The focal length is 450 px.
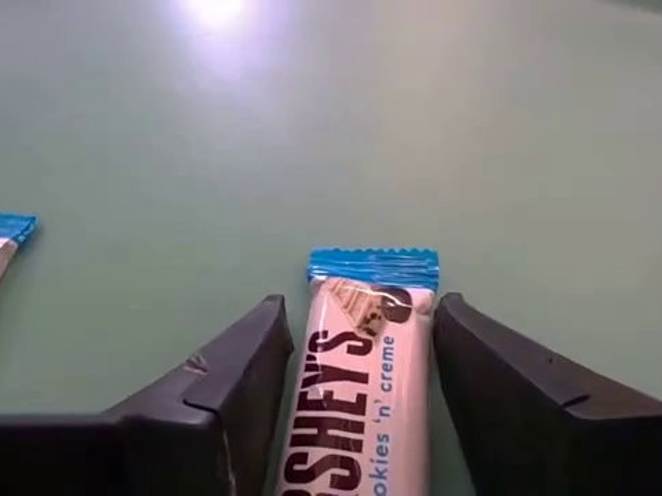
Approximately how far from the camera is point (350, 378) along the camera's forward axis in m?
0.095

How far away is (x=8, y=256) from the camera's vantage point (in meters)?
0.120

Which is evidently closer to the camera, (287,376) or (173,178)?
(287,376)

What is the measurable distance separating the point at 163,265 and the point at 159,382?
63 mm

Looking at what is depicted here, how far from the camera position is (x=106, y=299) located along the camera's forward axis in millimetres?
116

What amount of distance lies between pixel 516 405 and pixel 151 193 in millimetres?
114

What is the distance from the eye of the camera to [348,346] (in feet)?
0.323

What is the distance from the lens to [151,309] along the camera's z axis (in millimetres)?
115

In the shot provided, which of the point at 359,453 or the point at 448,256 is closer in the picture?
the point at 359,453

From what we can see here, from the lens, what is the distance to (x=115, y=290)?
0.387ft

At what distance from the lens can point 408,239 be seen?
0.416ft

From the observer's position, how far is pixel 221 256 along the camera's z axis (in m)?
0.124

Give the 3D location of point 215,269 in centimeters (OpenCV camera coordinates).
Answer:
(-3.1, 0.6, 12.2)

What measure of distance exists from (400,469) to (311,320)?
1.41 inches

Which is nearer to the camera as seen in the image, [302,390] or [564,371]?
[564,371]

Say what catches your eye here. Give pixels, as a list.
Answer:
- green counter (549, 153)

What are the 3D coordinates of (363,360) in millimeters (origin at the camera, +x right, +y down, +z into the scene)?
(7, 24, 97)
